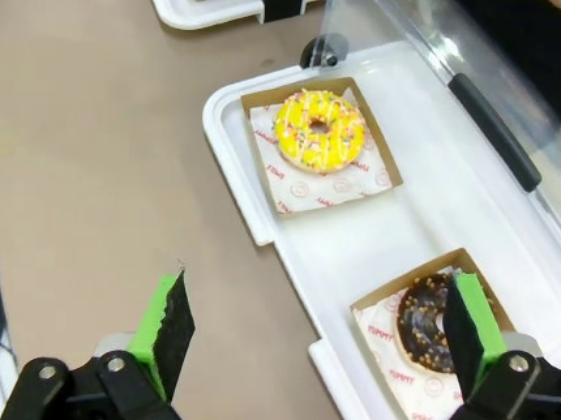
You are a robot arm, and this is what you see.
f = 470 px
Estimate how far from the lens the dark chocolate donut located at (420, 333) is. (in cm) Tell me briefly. Looking through the camera, the dark chocolate donut located at (420, 333) is about 37.2 centimetres away.
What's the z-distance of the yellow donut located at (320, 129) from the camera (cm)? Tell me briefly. The yellow donut located at (320, 129) lies at roughly 47.9 centimetres from the camera.
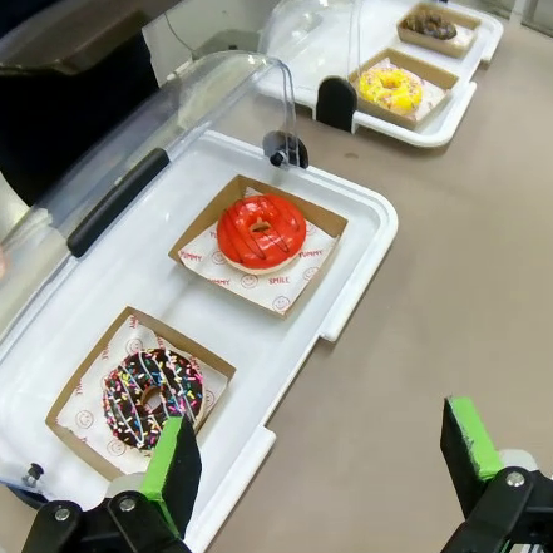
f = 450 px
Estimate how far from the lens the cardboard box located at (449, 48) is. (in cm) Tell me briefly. Looking through the camera, the cardboard box located at (449, 48) is about 67.0 centimetres away.
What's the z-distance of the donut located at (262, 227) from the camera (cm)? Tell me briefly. The donut located at (262, 227) lies at roughly 46.4 centimetres from the camera.
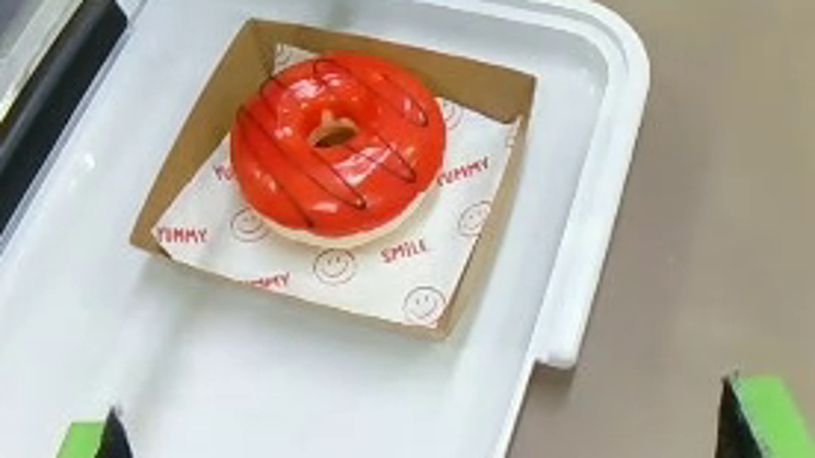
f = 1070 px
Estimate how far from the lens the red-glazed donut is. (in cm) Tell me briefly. Looking through the camera, the red-glazed donut is about 45.2 centimetres away.
